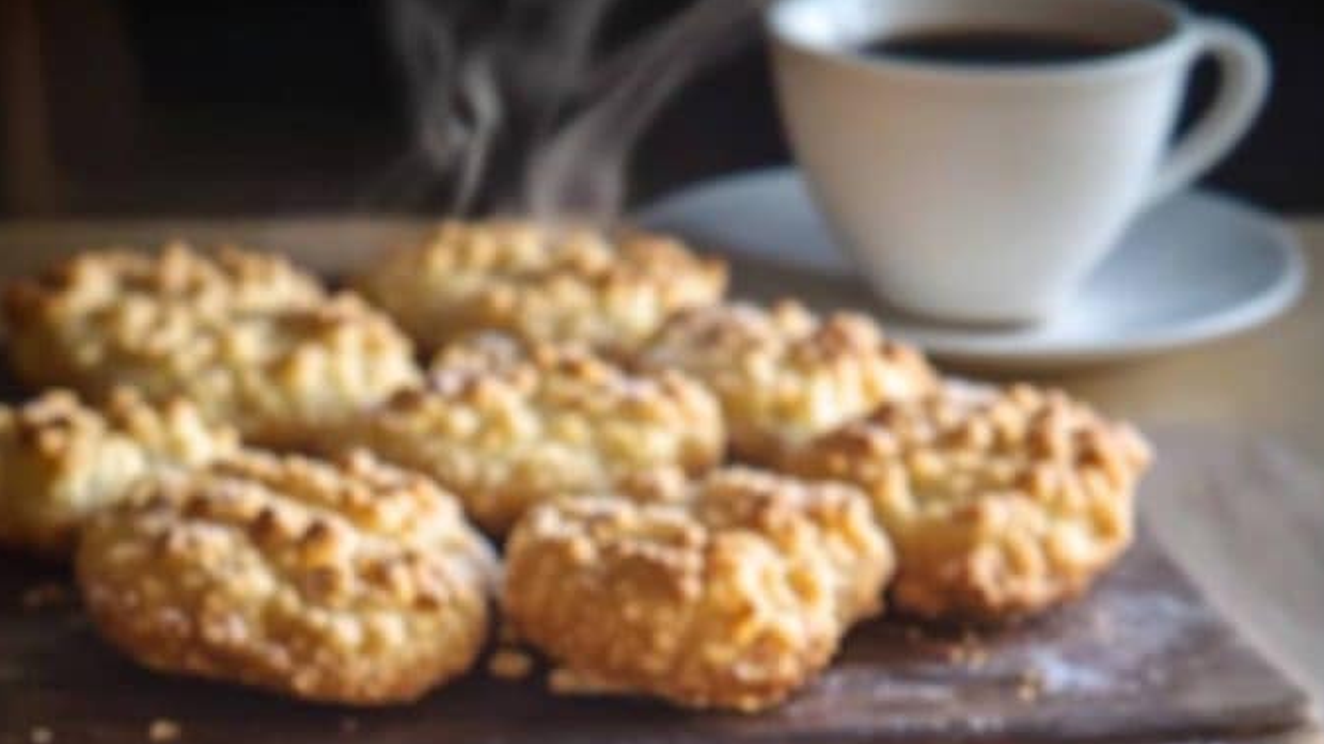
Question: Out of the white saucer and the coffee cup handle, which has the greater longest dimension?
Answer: white saucer

